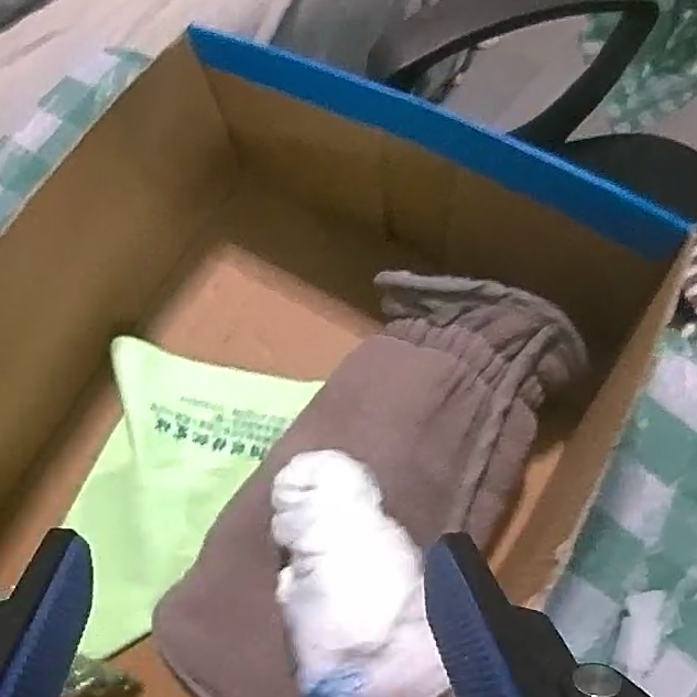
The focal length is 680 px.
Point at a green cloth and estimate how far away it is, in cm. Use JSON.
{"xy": [194, 431], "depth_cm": 32.0}
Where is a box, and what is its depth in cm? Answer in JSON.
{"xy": [225, 217], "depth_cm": 35.7}
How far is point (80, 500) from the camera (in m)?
0.32
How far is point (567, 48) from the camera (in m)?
1.19
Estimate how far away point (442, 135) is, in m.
0.23
